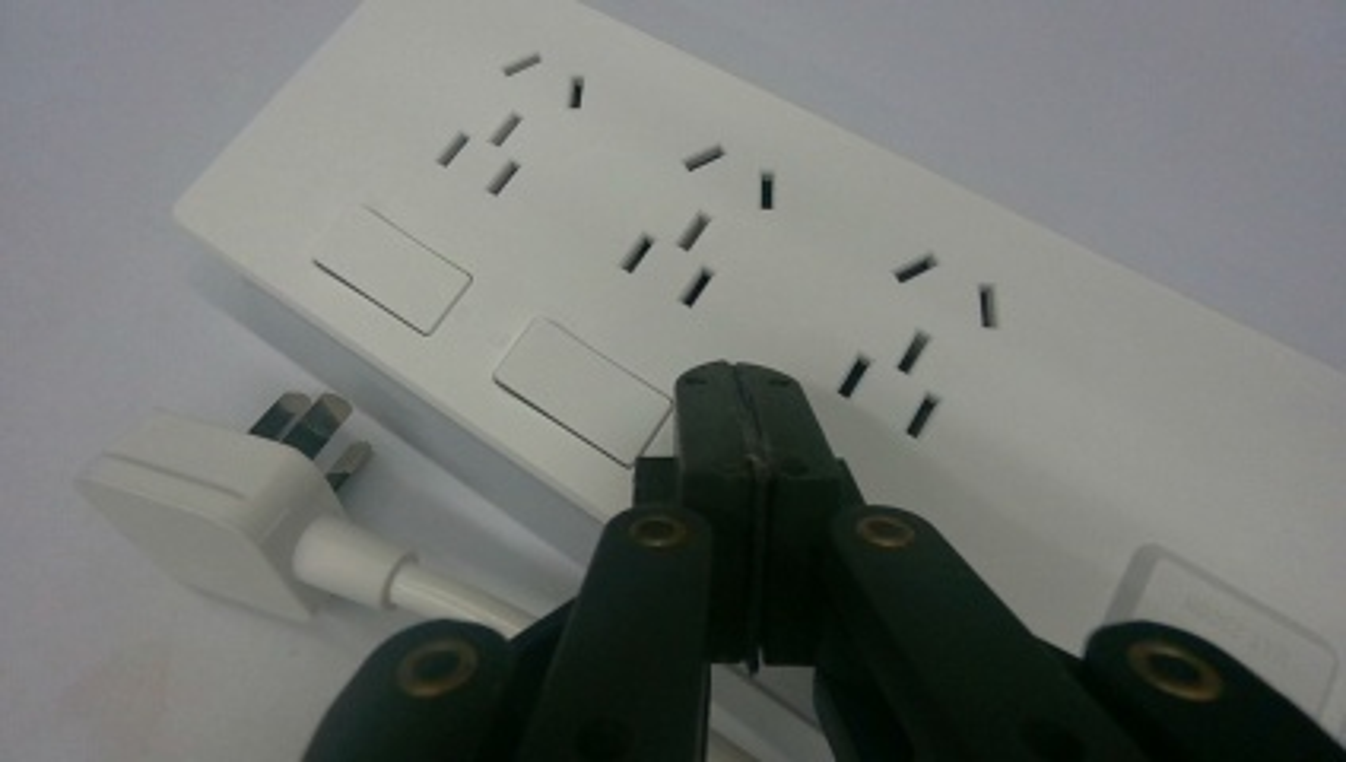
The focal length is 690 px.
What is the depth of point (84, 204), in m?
0.168
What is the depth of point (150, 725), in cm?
13.0
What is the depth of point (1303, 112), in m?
0.152
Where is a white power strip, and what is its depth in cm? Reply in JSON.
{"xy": [557, 220], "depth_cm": 12.8}
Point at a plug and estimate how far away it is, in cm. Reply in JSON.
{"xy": [217, 496], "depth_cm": 10.5}
